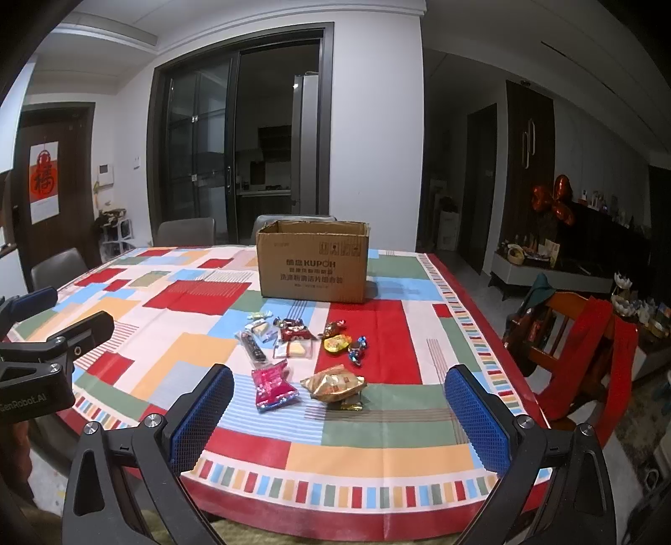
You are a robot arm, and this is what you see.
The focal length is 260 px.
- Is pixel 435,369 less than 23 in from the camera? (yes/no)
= Yes
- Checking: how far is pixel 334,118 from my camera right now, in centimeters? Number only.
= 139.1
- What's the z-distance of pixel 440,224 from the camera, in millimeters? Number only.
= 3467
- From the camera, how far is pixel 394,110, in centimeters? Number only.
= 133.5
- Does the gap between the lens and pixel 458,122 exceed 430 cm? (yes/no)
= No
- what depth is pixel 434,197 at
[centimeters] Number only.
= 357.8
